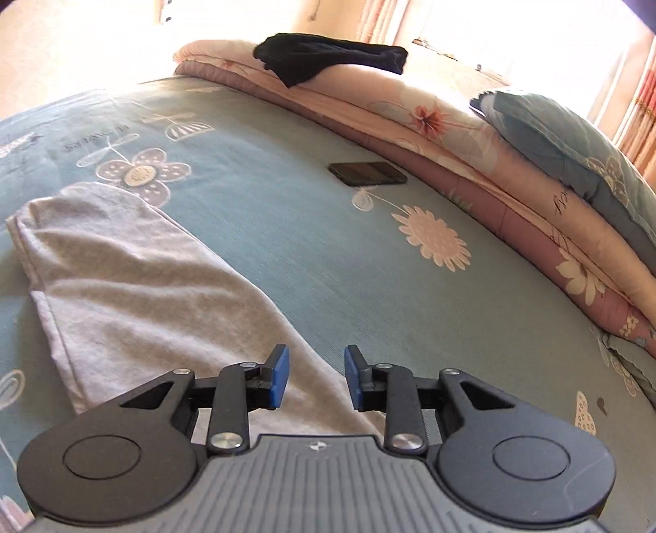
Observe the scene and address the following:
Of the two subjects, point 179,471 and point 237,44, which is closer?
point 179,471

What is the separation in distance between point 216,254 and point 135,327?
0.123 meters

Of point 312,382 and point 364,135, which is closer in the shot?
point 312,382

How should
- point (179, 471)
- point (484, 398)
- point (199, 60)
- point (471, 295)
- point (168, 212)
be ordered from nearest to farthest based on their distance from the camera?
point (179, 471) < point (484, 398) < point (168, 212) < point (471, 295) < point (199, 60)

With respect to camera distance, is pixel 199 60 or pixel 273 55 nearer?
pixel 273 55

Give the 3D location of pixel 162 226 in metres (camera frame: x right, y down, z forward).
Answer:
(-0.181, -0.066, 0.318)

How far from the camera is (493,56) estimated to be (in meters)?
1.439

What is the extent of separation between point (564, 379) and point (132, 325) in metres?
0.561

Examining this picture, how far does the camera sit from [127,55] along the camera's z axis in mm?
1008

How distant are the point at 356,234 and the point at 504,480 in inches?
15.46

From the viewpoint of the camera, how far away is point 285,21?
1546 millimetres

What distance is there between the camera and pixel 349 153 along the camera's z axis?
0.630m

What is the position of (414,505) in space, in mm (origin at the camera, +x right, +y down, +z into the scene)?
(16, 36, 39)

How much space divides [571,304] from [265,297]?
645mm

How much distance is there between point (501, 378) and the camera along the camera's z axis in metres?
0.313

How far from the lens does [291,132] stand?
63.1 centimetres

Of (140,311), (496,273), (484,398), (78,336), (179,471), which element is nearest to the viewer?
(179,471)

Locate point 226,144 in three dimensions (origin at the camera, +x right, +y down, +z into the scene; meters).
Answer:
(-0.171, -0.258, 0.509)

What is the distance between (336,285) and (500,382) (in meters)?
0.233

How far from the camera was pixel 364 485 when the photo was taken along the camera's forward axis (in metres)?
0.044

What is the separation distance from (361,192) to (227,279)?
0.320 meters

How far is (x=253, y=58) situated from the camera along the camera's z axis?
69.5 cm

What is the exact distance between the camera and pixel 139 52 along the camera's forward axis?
104.2 centimetres
